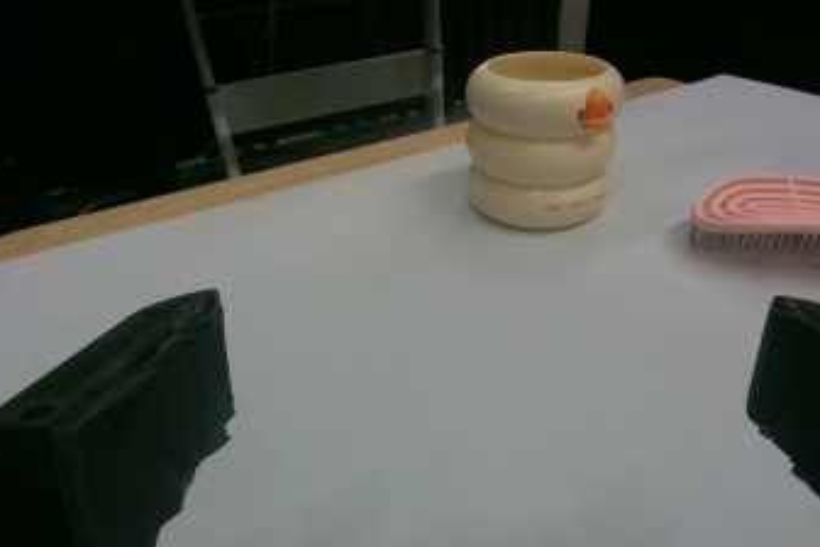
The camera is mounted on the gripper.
For the cup, the width is 10 cm.
The distance of the cup at (x=545, y=96) from the pink hairbrush at (x=767, y=218) is about 15 cm.
